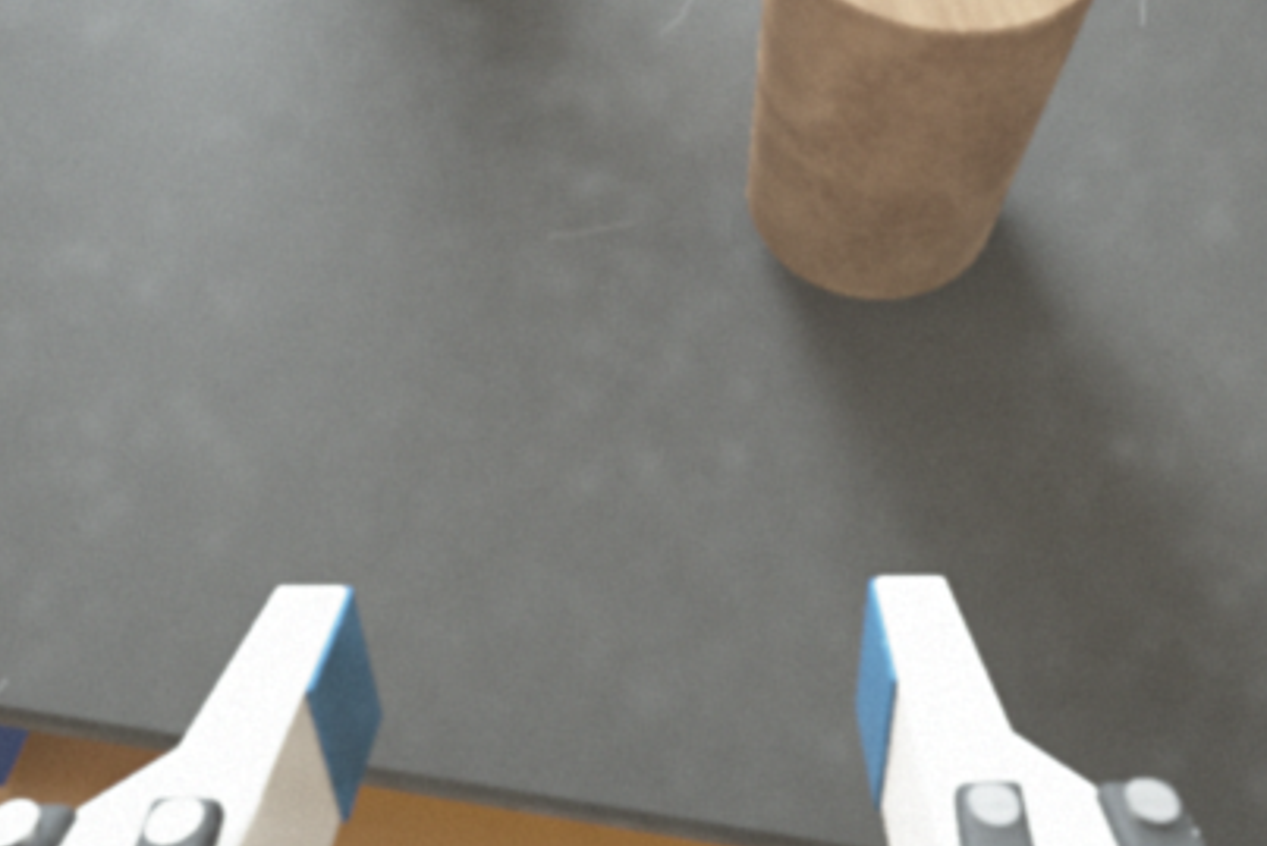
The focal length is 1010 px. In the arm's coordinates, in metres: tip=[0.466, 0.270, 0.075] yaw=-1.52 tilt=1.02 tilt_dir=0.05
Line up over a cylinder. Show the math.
Cylinder: pixel (913, 39)
Where the gripper would land if lowered straight down: (638, 726)
Error right in the image: about 0.046 m
Error up in the image: about 0.093 m
Image right, in the arm's axes = (cos(yaw), sin(yaw)) = (cos(-1.52), sin(-1.52)) = (0.051, -0.999)
Image up, in the arm's axes = (-sin(yaw), cos(yaw)) = (0.999, 0.051)
Move = error right * image right + error up * image up = 0.046 * (0.051, -0.999) + 0.093 * (0.999, 0.051) = (0.095, -0.041) m
Goal = tip + move = (0.466, 0.270) + (0.095, -0.041) = (0.561, 0.229) m
Distance to move = sqrt(0.095^2 + (-0.041)^2) = 0.103 m
Lined up already (within 0.02 m)? 0.103 >= 0.02, so no
